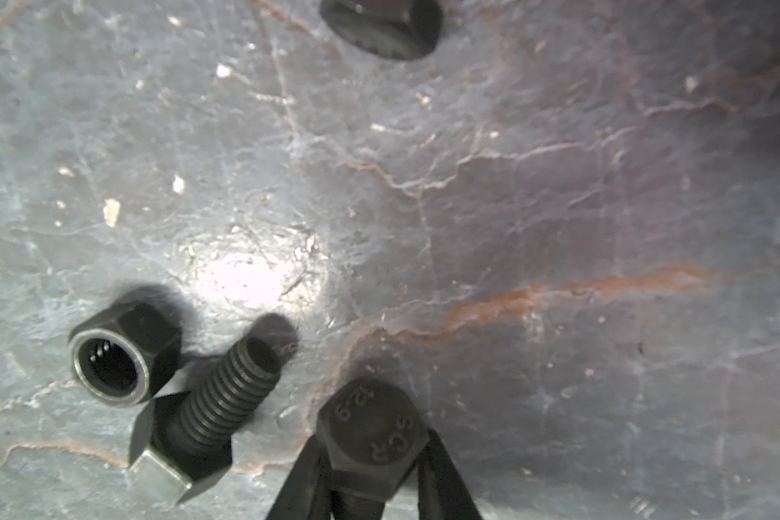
The actual distance between the black screw at (x=224, y=402) and the black hex-head steel bolt at (x=382, y=9) is close to 7.9 centimeters.
The distance between the lens and the black nut at (x=123, y=349) is 8.3 centimeters.
From the viewpoint of this photo, the black screw at (x=224, y=402) is 8.3 centimeters away.
The estimated width of the black screw at (x=224, y=402) is 1.2 centimeters.
